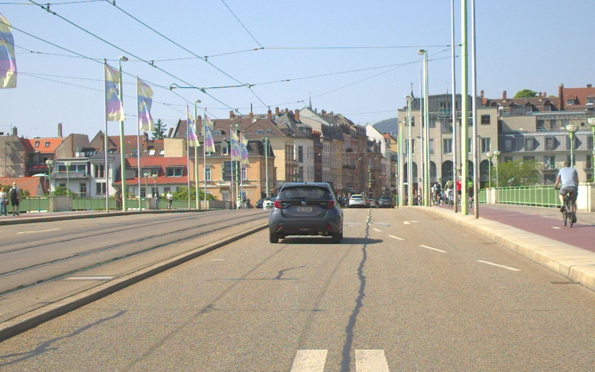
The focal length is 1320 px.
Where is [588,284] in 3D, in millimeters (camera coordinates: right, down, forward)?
(4268, 1431, 19345)

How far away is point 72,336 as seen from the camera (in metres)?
12.9

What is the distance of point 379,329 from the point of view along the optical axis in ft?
44.6

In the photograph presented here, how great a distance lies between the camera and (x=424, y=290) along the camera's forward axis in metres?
18.4

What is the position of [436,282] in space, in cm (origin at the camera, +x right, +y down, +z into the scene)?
(207, 143, 1970)

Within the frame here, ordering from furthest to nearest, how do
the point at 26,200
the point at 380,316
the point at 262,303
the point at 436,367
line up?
1. the point at 26,200
2. the point at 262,303
3. the point at 380,316
4. the point at 436,367

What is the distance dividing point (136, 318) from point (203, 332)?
5.14 feet

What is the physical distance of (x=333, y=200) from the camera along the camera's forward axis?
3122 centimetres

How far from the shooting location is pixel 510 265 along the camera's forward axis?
2341cm

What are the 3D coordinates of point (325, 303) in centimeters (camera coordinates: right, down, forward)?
(34, 144, 1632)

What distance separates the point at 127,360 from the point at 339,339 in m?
2.35

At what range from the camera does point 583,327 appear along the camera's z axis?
13.7m

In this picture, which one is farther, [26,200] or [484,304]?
[26,200]

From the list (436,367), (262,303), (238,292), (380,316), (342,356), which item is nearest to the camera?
(436,367)

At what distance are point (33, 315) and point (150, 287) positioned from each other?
4.75 meters

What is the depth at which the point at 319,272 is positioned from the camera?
2150 centimetres

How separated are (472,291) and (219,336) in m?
6.21

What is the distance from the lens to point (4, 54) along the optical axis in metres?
59.8

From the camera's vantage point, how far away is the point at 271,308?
15.7 meters

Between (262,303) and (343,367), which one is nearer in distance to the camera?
(343,367)

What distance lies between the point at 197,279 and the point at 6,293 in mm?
4017

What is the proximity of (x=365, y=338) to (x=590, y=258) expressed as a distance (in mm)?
10273

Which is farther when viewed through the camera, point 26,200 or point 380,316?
point 26,200
